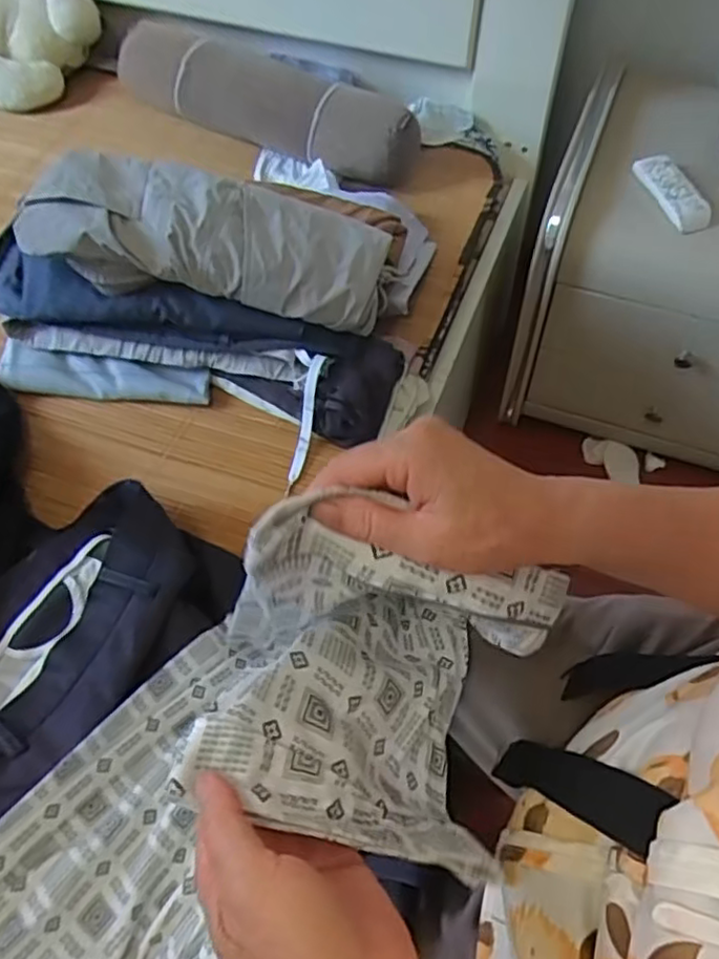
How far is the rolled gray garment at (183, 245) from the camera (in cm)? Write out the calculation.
Endpoints: (18, 207), (384, 269)
Actual size ~ 40.2 cm
Apparent size = sqrt((384 - 18)**2 + (269 - 207)**2) = 371 px
Focal length ~ 700 px
Distance = focal length * actual size / apparent size = 700 * 40.2 / 371 = 75.8 cm
